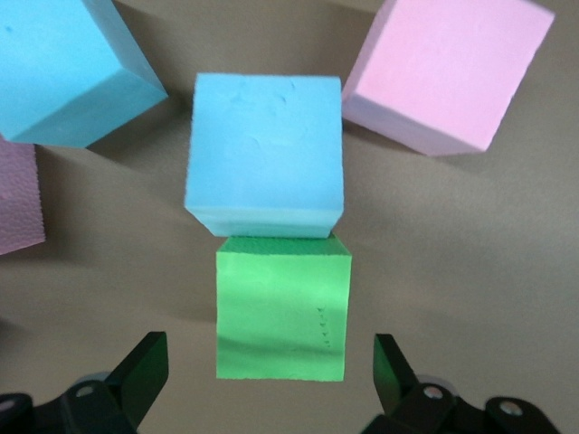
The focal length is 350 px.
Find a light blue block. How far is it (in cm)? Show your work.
Location: (266, 175)
Opposite edges: (190, 154), (341, 158)
Span in pixels = √((341 − 190)² + (158 − 154)²) = 151 px
Actual span ≈ 5.9 cm
Depth = focal length × actual span ÷ span in pixels = 350 × 5.9 ÷ 151 = 13.7 cm
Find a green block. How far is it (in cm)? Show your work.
Location: (282, 287)
Opposite edges: (217, 308), (346, 308)
Span in pixels = 346 − 217 = 129 px
Actual span ≈ 5.4 cm
Depth = focal length × actual span ÷ span in pixels = 350 × 5.4 ÷ 129 = 14.7 cm
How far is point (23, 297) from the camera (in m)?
0.217
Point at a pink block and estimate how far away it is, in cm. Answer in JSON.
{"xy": [441, 67], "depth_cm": 14.2}
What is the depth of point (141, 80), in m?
0.159
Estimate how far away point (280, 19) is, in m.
0.195
